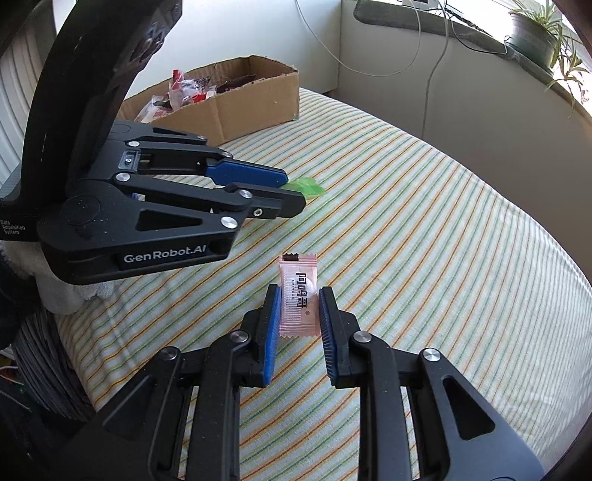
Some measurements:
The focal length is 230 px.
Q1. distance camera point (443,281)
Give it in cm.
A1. 13.9 cm

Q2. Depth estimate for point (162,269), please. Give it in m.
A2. 0.078 m

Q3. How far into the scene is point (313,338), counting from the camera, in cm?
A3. 12.5 cm

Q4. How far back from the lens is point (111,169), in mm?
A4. 77 mm

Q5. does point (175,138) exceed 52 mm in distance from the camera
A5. yes

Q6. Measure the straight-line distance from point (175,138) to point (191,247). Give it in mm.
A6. 94 mm

